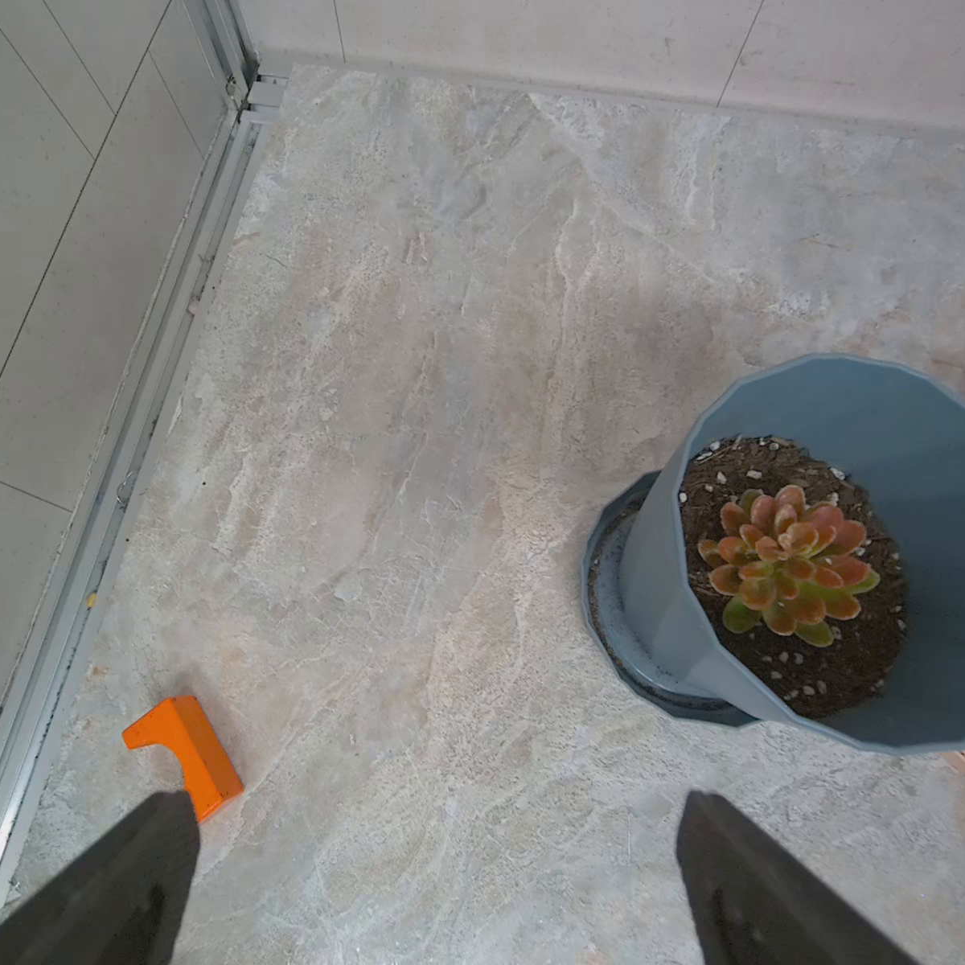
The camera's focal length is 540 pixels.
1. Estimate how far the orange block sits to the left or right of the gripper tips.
left: 0.127 m
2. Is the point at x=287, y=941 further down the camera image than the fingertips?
yes
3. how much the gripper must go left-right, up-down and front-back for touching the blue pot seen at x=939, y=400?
right: 0.199 m, up: 0.027 m, forward: 0.145 m
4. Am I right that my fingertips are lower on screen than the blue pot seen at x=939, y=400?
yes
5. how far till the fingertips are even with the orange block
~0.130 m
